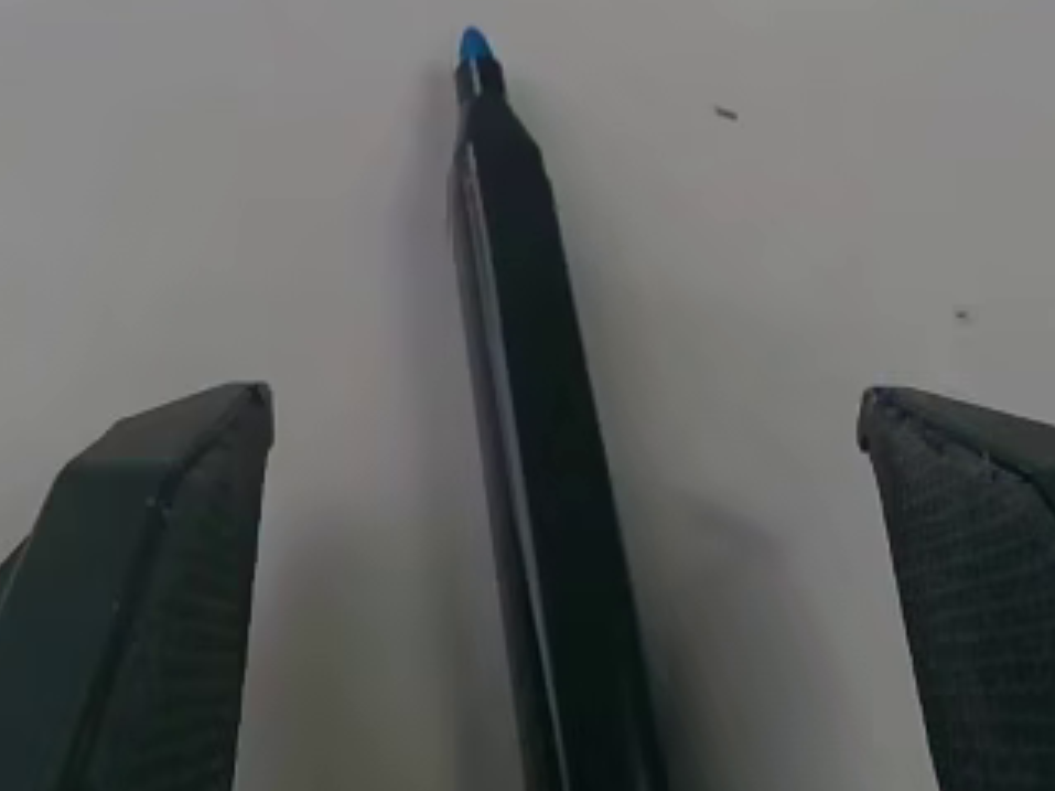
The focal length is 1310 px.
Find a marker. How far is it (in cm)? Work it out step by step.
Position in the image: (557, 620)
Endpoints: (499, 591), (626, 568)
Size in pixels = sqrt((626 - 499)^2 + (591 - 568)^2) = 129 px
Real size: about 1.0 cm
Depth = focal length * real size / size in pixels = 1310 * 1.0 / 129 = 10.2 cm
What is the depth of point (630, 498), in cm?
11.4
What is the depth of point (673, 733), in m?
0.103
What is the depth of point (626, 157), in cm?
13.6
